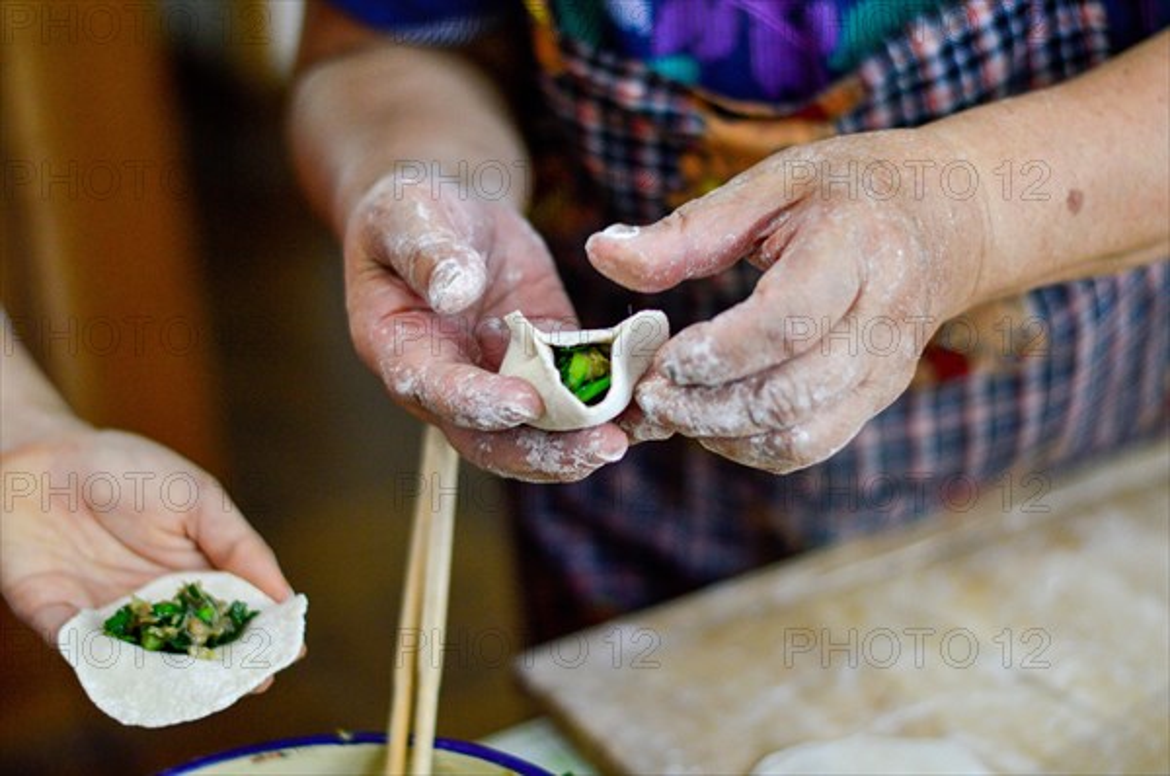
Between the two, the green vegetable filling at <180, 622> and the flat dough wrapper at <182, 675>, which is the larger?
(A) the green vegetable filling
(B) the flat dough wrapper

B

How far does the green vegetable filling at <180, 622> lie from the point of view of this shot?
(A) 54.6 centimetres
(B) 110.9 centimetres
(C) 77.8 centimetres
(D) 158.1 centimetres

C

Let me check the distance from the green vegetable filling at <180, 622> to the flat dough wrapper at <182, 675>.
(A) 1.7 centimetres
(B) 5.2 centimetres
(C) 2.4 centimetres
(D) 3.6 centimetres

D

